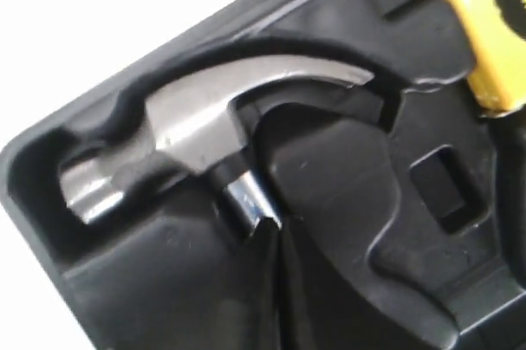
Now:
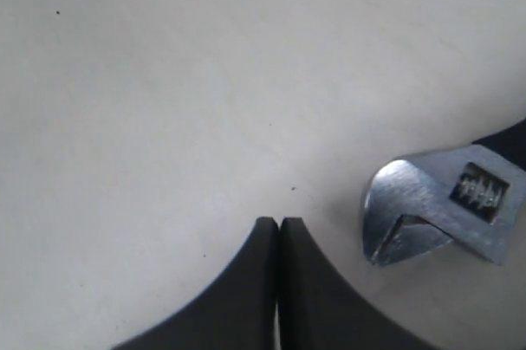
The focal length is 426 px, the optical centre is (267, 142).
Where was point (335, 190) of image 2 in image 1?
out of view
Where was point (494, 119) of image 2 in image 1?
out of view
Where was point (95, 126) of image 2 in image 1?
out of view
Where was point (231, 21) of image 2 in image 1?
out of view
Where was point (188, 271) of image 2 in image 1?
out of view
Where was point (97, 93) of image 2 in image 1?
out of view
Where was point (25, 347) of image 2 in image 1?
out of view
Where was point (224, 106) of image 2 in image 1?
out of view
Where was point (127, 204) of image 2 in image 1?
out of view
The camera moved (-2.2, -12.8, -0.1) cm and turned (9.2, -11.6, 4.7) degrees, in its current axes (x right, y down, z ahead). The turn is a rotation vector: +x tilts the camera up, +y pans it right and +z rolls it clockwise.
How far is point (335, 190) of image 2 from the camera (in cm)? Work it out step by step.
In image 1: out of view, so can't triangulate
Depth by eye ≈ 16.5 cm
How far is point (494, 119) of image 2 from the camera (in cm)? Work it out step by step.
In image 1: out of view, so can't triangulate
Depth by eye ≈ 15.8 cm
